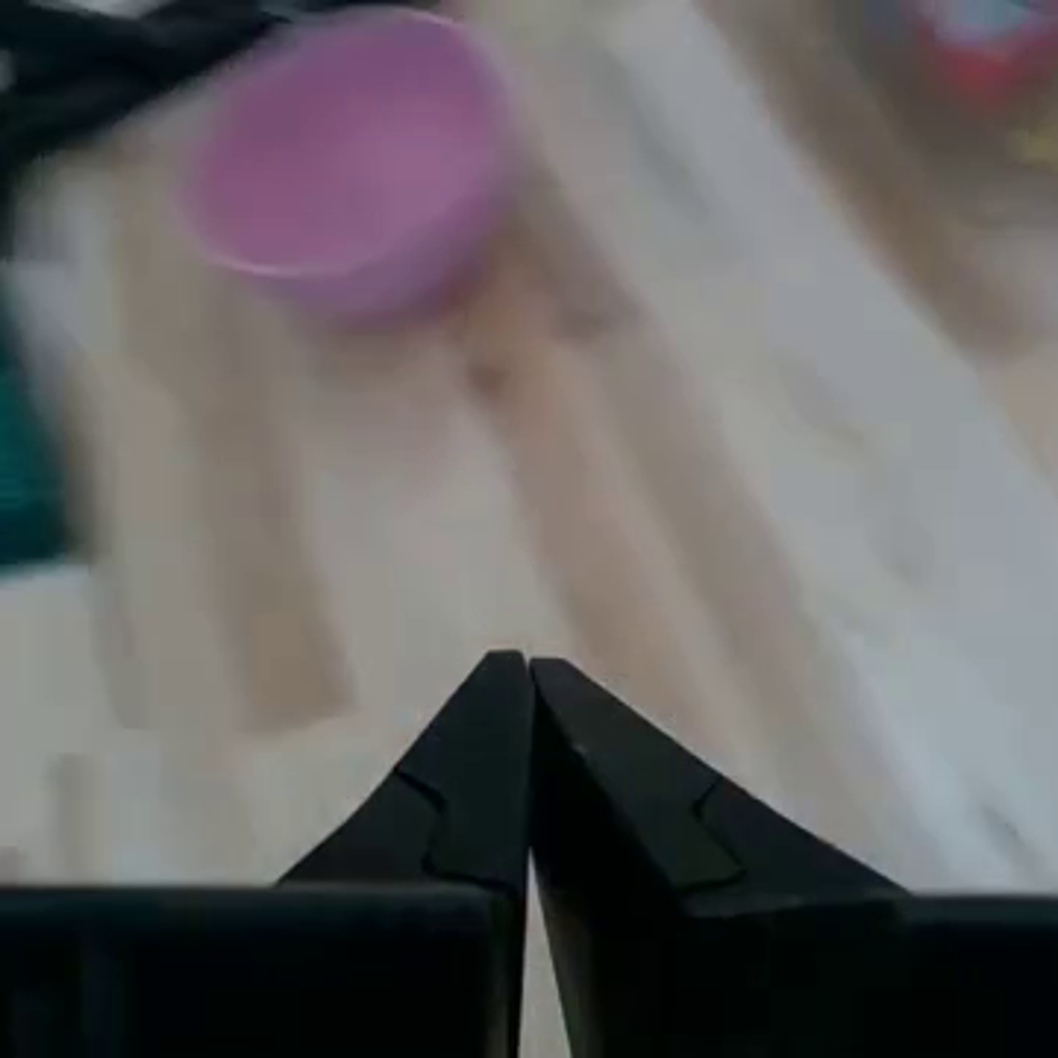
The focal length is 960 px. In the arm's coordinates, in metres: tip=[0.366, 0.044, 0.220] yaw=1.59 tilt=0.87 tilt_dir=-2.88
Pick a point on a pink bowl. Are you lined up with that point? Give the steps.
Pink bowl: at (354, 163)
Where the gripper would land if it went straight down: (670, 907)
Gap right in the image ≈ -0.115 m
Gap up in the image ≈ 0.339 m
Image right, in the arm's axes = (cos(yaw), sin(yaw)) = (cos(1.59), sin(1.59)) = (-0.019, 1.000)
Image up, in the arm's axes = (-sin(yaw), cos(yaw)) = (-1.000, -0.019)
Move = gap right × image right + gap up × image up = -0.115 × (-0.019, 1.000) + 0.339 × (-1.000, -0.019) = (-0.337, -0.121) m
New position = tip + move = (0.366, 0.044) + (-0.337, -0.121) = (0.029, -0.077) m
Length of the move = √((-0.337)² + (-0.121)²) = 0.358 m
Lined up (within 0.02 m)? 0.358 ≥ 0.02, so no
